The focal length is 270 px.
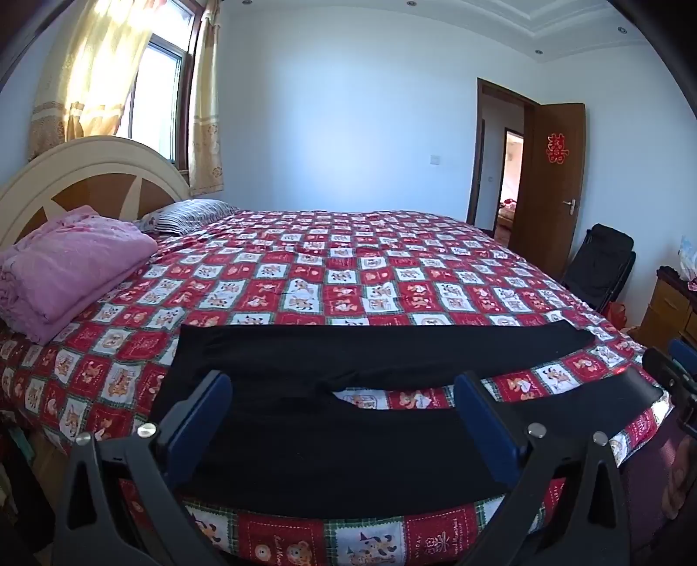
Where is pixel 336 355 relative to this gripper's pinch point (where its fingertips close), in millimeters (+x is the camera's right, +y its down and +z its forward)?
(-5, 55, 277)

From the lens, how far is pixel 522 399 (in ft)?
1.07

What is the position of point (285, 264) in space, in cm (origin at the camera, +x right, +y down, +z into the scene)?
(-15.6, -9.4, 75.2)

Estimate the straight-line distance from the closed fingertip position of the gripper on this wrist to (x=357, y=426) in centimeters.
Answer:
20.5

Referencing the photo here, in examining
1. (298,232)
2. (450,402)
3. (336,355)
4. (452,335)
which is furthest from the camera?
(298,232)

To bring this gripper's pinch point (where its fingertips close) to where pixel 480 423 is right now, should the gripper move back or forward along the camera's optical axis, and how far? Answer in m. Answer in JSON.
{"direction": "back", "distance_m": 0.049}

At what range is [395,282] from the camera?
68.8 cm

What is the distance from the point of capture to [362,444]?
0.911ft

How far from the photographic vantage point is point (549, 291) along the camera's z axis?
0.70 m

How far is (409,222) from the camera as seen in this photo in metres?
1.43

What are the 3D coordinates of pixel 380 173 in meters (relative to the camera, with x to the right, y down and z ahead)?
(0.378, -1.166, 2.303)

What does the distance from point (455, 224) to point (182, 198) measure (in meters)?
1.76

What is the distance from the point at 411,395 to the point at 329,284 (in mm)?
390

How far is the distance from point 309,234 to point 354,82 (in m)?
1.91

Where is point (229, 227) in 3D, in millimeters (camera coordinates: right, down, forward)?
(-512, -322, 1133)

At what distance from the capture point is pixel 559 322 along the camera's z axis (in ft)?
1.64

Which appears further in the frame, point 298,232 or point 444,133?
point 444,133

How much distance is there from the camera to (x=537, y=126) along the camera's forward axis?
6.158 feet

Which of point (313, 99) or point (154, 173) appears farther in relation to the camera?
point (313, 99)

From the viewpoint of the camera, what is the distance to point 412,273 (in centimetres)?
73.7

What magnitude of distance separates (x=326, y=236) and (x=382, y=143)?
168.9 centimetres

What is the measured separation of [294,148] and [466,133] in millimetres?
1704

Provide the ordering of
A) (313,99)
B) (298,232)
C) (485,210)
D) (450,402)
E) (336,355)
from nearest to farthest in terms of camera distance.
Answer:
1. (450,402)
2. (336,355)
3. (298,232)
4. (313,99)
5. (485,210)

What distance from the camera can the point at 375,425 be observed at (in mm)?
296

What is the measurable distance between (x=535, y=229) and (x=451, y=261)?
7.741 feet

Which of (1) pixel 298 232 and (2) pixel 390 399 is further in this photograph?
(1) pixel 298 232

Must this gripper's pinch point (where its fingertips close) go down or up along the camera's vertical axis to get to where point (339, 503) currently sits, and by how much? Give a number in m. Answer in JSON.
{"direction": "down", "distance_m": 0.182}
